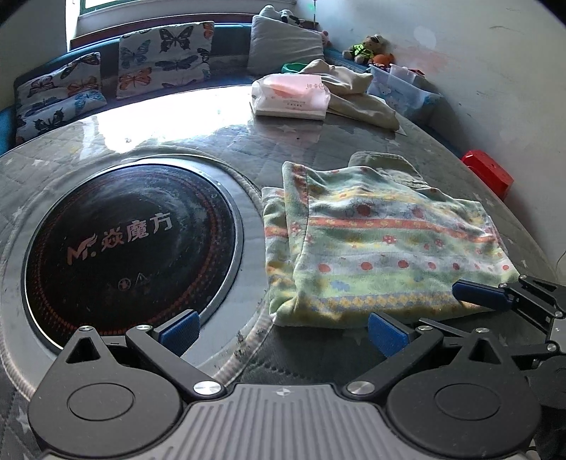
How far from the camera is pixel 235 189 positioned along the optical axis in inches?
10.53

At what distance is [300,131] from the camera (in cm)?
36.8

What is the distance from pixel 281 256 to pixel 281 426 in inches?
6.53

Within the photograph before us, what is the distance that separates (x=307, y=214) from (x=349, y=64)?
1.867 m

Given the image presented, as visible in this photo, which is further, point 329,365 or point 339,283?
point 339,283

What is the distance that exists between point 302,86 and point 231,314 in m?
0.361

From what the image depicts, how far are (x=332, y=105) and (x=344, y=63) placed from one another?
1.584 meters

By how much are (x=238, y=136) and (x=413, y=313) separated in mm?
302

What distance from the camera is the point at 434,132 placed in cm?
134.1

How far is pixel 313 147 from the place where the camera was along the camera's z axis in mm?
345

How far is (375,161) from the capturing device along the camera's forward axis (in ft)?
1.044

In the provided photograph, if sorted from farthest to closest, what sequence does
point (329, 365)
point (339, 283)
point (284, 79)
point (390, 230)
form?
point (284, 79)
point (390, 230)
point (339, 283)
point (329, 365)

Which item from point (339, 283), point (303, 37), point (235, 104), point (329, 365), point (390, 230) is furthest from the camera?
point (303, 37)

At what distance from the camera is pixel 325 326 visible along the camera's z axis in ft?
0.572

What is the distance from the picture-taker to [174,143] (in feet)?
1.003

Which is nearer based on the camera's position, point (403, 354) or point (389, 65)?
point (403, 354)

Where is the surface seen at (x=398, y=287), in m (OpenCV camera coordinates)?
(0.090, 0.030, 0.193)

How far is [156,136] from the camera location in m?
0.314

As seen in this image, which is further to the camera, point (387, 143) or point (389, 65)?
point (389, 65)

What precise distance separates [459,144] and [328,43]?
4.615 ft

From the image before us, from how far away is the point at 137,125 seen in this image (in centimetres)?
32.9

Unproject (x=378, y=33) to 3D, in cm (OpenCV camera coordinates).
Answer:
(69.1, -159.7, 136.2)

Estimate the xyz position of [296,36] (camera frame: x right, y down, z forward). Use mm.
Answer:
(82, -1549, 1453)
